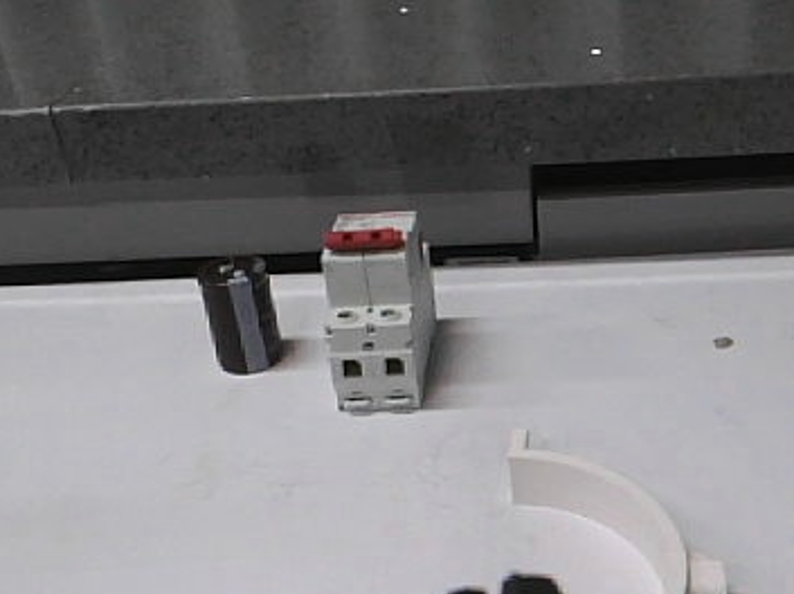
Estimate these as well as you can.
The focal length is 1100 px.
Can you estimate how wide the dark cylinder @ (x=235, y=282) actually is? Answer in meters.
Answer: ~0.027m
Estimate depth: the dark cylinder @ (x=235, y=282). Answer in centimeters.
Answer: ~48.2cm
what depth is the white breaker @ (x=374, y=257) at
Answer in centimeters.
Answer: ~44.6cm
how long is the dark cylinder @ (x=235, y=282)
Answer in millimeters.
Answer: ~51mm
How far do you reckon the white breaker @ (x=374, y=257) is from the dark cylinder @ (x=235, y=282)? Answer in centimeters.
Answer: ~7.4cm
